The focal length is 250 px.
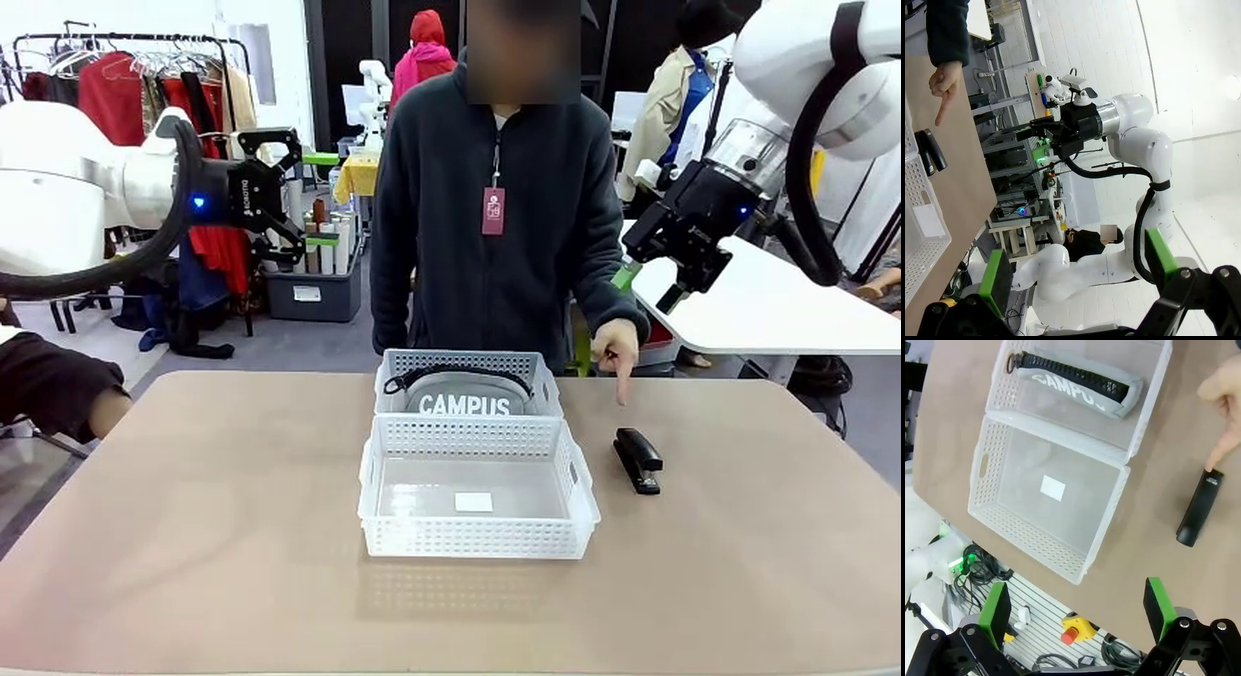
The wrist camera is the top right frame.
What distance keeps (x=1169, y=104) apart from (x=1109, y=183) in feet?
5.191

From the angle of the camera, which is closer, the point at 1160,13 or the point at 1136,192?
the point at 1160,13

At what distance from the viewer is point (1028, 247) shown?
281.0 centimetres

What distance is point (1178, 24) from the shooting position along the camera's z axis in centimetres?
313.1

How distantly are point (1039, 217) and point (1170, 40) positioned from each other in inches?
120.33

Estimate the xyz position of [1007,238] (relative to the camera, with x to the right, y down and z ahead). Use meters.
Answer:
(-0.809, 0.870, 2.999)

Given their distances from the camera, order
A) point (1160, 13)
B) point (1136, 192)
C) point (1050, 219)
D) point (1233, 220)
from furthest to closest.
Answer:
1. point (1136, 192)
2. point (1233, 220)
3. point (1160, 13)
4. point (1050, 219)

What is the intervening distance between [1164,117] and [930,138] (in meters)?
3.711

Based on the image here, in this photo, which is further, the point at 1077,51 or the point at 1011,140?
the point at 1077,51

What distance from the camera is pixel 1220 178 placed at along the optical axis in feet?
13.381

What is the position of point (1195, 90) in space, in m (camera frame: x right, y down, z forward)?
(1.909, -1.205, 3.520)

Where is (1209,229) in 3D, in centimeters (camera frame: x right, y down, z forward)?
(206.6, 92.1, 340.5)

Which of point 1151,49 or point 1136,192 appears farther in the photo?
point 1136,192

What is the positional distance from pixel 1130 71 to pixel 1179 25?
42.81 inches

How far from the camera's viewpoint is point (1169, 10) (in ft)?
10.018

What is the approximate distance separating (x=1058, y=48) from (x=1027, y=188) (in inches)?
82.87

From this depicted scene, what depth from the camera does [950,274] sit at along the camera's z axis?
0.582 m

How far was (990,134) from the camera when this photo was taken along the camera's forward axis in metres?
3.171

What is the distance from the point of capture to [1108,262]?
0.844 m

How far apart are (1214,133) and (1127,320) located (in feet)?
10.327

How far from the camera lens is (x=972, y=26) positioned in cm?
96.3

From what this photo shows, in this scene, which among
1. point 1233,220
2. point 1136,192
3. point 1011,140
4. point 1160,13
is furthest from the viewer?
point 1136,192

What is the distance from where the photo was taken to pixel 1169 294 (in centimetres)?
8.0
